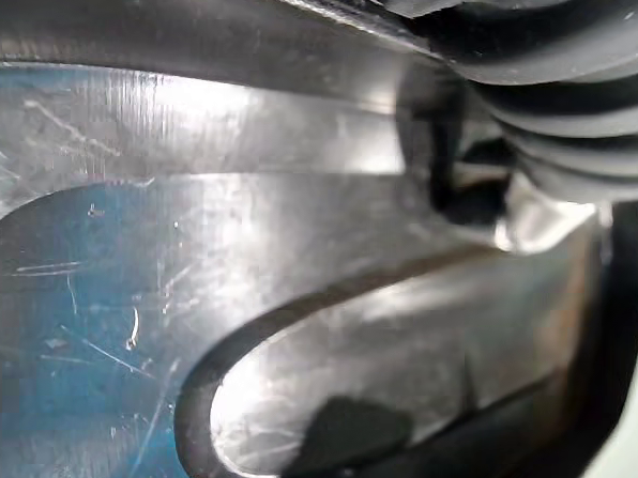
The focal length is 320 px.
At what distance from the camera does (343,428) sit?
0.471ft

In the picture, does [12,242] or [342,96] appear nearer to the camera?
[12,242]

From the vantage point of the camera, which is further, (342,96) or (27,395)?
(342,96)

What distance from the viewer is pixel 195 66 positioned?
0.07m

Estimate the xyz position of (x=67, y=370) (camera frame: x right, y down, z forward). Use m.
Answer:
(-0.047, 0.025, 0.063)

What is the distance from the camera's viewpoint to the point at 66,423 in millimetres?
63

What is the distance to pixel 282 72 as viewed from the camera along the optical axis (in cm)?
7.2

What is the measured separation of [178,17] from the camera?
0.06 m

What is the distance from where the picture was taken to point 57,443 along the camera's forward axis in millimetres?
62

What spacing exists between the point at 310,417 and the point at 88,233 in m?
0.10

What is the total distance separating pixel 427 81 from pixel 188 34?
57mm

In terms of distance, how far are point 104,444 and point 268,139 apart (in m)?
0.07

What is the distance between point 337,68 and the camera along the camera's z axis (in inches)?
2.94

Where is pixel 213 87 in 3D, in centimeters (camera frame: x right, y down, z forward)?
(-2.2, -3.1, 7.0)

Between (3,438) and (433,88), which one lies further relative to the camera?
(433,88)

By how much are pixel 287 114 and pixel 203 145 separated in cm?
2.1

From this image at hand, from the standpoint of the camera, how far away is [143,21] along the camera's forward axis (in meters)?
0.06

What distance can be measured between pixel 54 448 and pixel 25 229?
0.04m

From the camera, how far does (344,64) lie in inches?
2.90

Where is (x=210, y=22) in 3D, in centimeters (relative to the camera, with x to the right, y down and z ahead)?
(-1.8, -3.7, 5.9)
